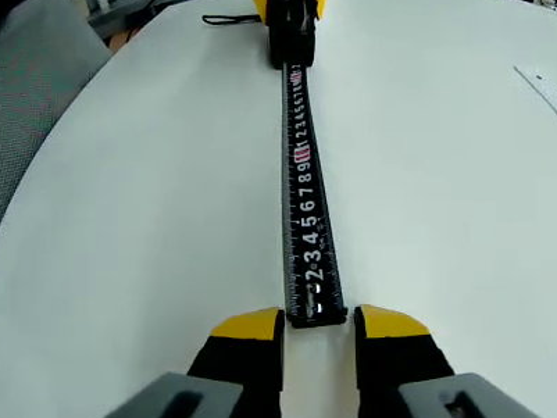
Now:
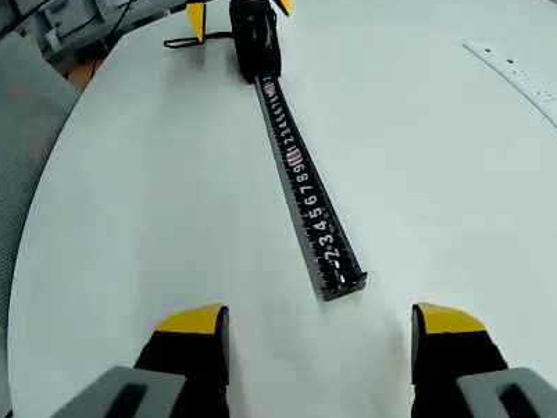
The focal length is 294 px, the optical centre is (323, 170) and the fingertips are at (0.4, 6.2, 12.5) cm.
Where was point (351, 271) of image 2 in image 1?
[331, 301]
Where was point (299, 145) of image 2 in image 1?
[310, 141]
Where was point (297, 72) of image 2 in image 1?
[332, 67]
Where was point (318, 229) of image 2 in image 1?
[307, 242]
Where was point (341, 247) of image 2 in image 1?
[327, 269]
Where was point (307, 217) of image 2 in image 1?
[298, 224]
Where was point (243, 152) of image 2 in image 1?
[256, 141]
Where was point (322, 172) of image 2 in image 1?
[329, 177]
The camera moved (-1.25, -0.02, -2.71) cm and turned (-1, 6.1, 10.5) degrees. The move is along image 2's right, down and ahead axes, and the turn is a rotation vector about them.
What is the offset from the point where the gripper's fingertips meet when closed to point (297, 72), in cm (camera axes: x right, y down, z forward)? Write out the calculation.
In image 1: (332, 67)
Lens distortion: small
Without the rotation = (332, 67) rotated by (1, -6.1, -10.5) degrees = (281, 64)
Disparity in x = 281 - 297 = -16 px
Pixels from centre = 281 - 323 = -42 px
Depth = (focal length · move right - pixels from centre · move ahead) / disparity = (294 · (-1.25) - (-42) · (-2.71)) / (-16) = (-367.5 - 113.82) / (-16) = -481.32 / (-16) = 30.1 cm
Right of the camera ≈ -2.7 cm
Down from the camera ≈ -10.4 cm
Offset = (right, down, depth) - fingertips = (-2.7, -10.4, 30.1) - (0.4, 6.2, 12.5) = (-3.1, -16.6, 17.6) cm
Would the fingertips close on that exact spot? no
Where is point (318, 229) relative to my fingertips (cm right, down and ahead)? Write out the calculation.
In image 1: (307, 242)
Lens distortion: small
Without the rotation = (307, 242) rotated by (1, -6.1, -10.5) degrees = (289, 242)
Disparity in x = 289 - 318 = -29 px
Pixels from centre = 289 - 323 = -34 px
Depth = (focal length · move right - pixels from centre · move ahead) / disparity = (294 · (-1.25) - (-34) · (-2.71)) / (-29) = (-367.5 - 92.14) / (-29) = -459.64 / (-29) = 15.8 cm
Right of the camera = (x - centre x) · depth / focal length = (318 - 323) · 15.8 / 294 = -0.3 cm
Down from the camera = (y - centre y) · depth / focal length = (229 - 170) · 15.8 / 294 = 3.2 cm
Offset = (right, down, depth) - fingertips = (-0.3, 3.2, 15.8) - (0.4, 6.2, 12.5) = (-0.7, -3.0, 3.3) cm
Would the fingertips close on that exact spot? no
